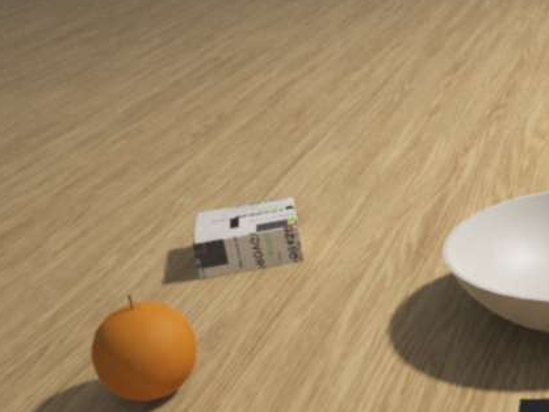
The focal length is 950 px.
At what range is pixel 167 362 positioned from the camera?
1.901 feet

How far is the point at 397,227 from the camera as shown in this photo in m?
0.800

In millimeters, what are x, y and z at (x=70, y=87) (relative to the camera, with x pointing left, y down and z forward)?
(331, -192, 1618)

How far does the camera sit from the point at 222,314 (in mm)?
705

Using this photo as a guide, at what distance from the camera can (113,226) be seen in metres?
0.932

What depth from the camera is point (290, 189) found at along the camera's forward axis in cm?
94.2

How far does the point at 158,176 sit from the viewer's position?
3.480 feet

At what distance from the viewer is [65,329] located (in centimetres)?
73.0

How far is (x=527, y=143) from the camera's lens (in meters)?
0.946

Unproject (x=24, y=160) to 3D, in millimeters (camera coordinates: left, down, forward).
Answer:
(307, -55, 1222)

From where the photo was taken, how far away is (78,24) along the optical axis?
7.620ft

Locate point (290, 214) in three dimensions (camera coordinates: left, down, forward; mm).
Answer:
(-14, 7, 785)
